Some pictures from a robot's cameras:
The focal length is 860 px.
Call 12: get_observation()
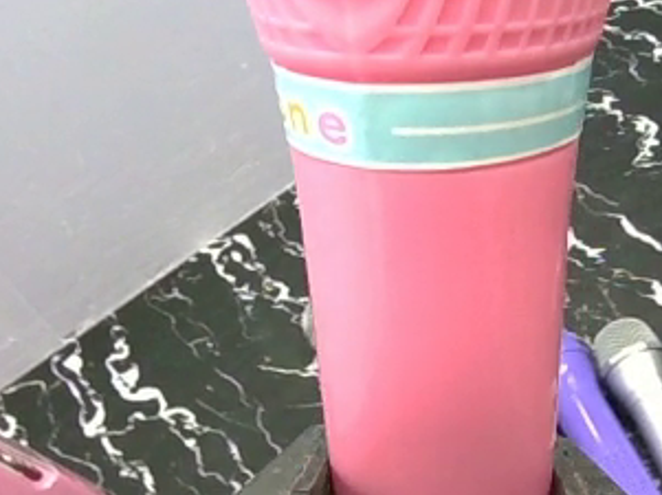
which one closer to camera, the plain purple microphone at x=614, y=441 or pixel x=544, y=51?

Closer: pixel x=544, y=51

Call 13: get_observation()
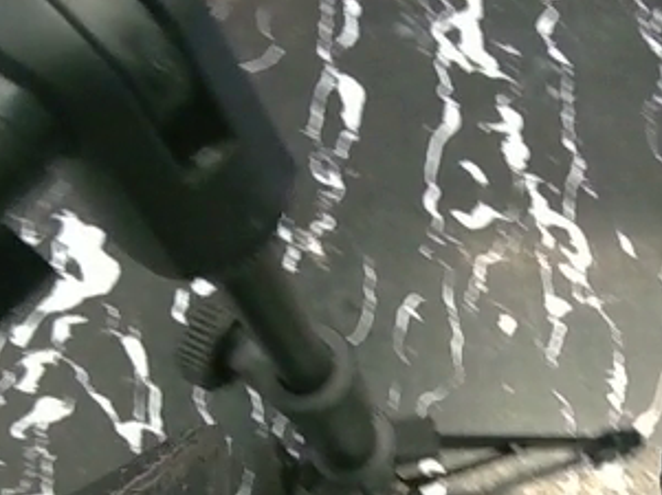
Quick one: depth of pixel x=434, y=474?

Depth: 312 millimeters.

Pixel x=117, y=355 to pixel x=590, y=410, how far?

Just about 186 millimeters.

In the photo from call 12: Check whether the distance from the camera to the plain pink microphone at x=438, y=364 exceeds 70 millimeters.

yep

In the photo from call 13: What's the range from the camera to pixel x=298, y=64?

396 millimeters or so.

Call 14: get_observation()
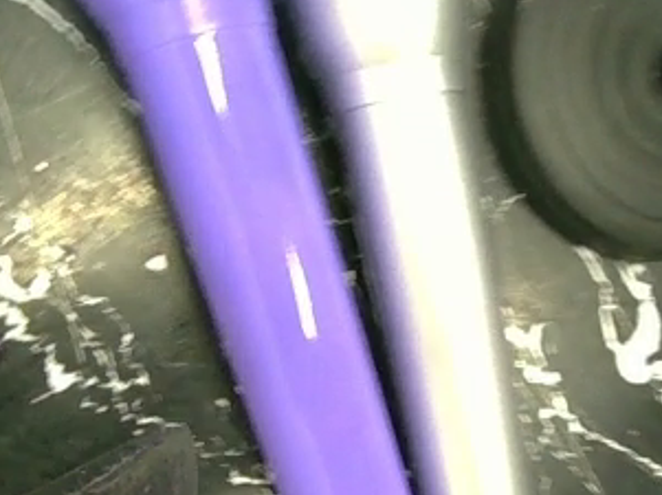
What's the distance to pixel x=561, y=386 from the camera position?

It's 258 millimeters away.

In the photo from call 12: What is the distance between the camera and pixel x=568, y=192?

Around 102 millimeters.

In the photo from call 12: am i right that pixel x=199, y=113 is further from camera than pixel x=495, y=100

yep

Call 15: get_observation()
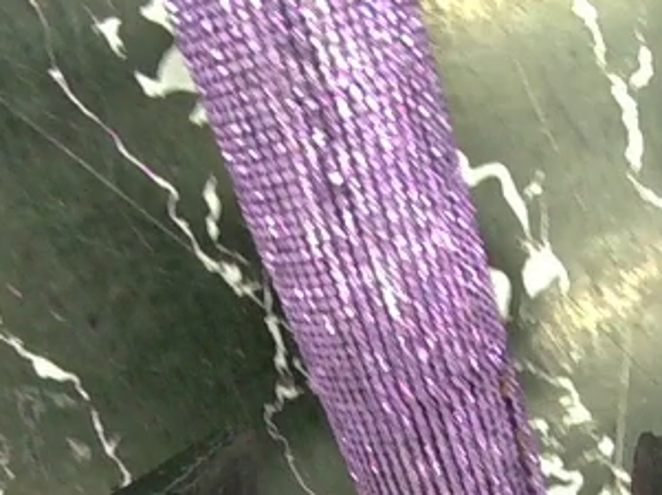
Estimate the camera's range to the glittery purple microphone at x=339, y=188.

Maybe 140 millimeters.

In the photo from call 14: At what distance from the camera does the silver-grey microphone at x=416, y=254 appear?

That's 215 millimeters.

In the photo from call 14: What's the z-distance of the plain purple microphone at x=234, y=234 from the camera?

About 203 millimeters.

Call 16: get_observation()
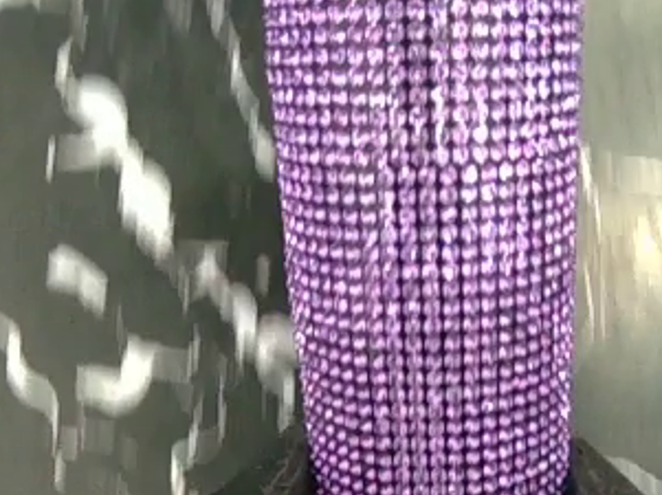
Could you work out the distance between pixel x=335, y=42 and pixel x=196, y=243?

Around 64 millimeters.

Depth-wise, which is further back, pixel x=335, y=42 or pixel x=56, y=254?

Pixel x=56, y=254, I'd say.

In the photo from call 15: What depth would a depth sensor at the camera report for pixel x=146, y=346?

Roughly 188 millimeters from the viewpoint.

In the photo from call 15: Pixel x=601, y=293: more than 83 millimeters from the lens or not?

yep

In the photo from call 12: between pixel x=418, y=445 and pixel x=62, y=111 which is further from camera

Farther: pixel x=62, y=111

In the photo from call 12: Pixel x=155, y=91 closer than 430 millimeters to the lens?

nope

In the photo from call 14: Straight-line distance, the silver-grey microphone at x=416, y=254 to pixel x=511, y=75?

~65 millimeters

